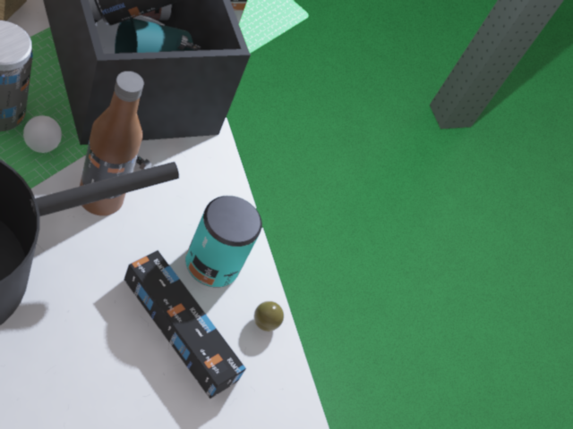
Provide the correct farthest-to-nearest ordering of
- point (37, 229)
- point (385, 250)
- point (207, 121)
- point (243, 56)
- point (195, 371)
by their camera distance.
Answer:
point (385, 250)
point (207, 121)
point (243, 56)
point (195, 371)
point (37, 229)

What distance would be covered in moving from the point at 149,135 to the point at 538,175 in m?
1.69

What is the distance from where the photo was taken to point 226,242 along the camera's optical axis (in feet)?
3.69

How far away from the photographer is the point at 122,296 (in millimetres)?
1167

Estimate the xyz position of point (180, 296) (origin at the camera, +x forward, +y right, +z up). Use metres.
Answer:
(1.146, -0.128, -0.099)

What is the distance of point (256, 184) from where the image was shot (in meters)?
2.40

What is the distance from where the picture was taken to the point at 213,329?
3.723ft

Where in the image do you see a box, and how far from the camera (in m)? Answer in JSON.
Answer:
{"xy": [183, 323], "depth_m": 1.127}

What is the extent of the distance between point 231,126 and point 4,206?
53.88 inches

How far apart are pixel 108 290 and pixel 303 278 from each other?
1147 mm

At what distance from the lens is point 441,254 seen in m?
2.45

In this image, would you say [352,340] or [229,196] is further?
[352,340]

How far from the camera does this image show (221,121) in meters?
1.33

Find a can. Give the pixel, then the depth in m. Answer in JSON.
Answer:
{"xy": [223, 240], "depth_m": 1.125}

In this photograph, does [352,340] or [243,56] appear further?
[352,340]

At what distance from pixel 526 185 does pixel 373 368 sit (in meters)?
0.81

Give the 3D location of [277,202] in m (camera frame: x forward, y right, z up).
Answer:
(2.385, -0.024, 0.030)

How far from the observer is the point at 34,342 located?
110.0 cm

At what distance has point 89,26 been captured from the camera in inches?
45.79
